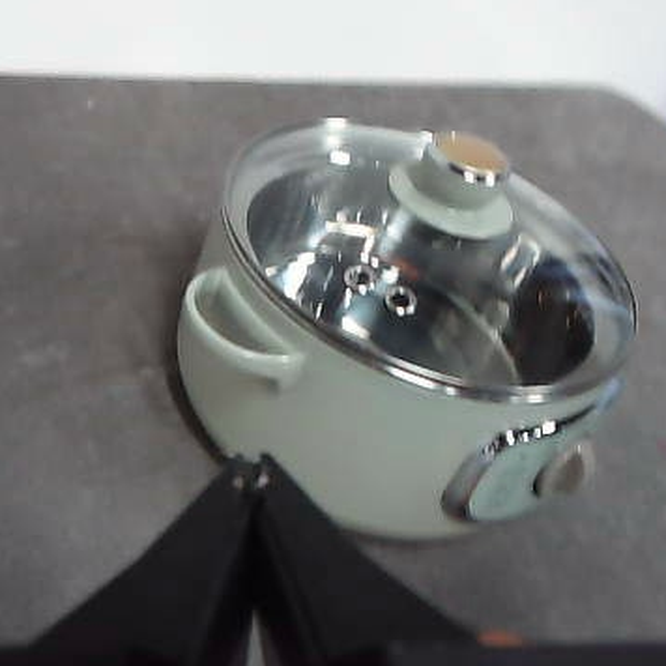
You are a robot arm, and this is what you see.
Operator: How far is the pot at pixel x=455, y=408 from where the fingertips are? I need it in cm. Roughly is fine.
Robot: I'd put it at 27 cm.
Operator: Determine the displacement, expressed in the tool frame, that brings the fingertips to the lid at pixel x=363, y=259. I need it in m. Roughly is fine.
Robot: Move the gripper 0.07 m to the right, 0.09 m down and 0.42 m forward.
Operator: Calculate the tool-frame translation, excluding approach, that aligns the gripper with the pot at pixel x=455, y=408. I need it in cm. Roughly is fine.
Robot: To line the gripper up with the pot at pixel x=455, y=408 in its own frame, it should move 9 cm to the right and 11 cm down.
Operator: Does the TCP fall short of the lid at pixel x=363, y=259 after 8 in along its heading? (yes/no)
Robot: Yes.
